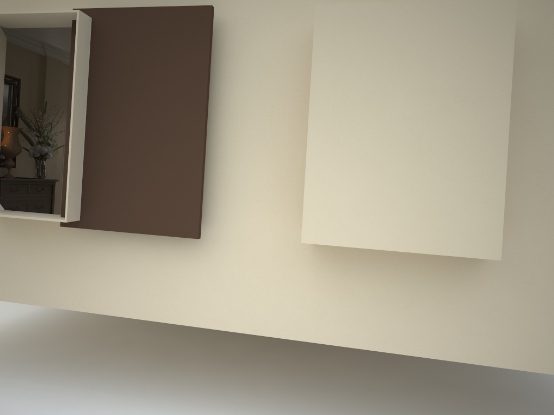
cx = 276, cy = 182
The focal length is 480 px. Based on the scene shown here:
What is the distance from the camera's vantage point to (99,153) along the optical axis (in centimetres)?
317

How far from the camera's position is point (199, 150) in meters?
3.02

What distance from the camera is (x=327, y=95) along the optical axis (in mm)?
2690

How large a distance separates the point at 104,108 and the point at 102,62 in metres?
0.30

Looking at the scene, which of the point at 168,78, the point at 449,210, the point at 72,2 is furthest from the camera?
the point at 72,2

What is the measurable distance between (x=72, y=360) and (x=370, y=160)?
131 inches

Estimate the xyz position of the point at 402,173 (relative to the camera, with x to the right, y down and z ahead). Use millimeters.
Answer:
(679, -44, 2596)

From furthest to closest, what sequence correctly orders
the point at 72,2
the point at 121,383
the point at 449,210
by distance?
the point at 121,383 > the point at 72,2 > the point at 449,210

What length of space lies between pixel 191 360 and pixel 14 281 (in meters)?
1.75

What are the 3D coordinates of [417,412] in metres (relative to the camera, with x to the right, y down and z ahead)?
(1.08, 1.77, 3.67)

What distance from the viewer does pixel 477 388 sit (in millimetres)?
4177

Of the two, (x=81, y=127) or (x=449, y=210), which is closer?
(x=449, y=210)

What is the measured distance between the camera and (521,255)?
8.91 feet

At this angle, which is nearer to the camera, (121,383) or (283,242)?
(283,242)

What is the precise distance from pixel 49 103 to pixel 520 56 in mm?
5110

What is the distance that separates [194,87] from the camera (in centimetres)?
303

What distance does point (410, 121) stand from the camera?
2.59 m

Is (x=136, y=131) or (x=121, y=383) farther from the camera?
(x=121, y=383)

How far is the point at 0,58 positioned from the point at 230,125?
182cm

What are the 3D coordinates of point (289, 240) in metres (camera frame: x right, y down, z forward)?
(0.08, 0.37, 3.01)

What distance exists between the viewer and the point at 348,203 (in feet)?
8.72

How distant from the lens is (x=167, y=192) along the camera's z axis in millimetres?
3059

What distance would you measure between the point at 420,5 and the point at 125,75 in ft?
6.11
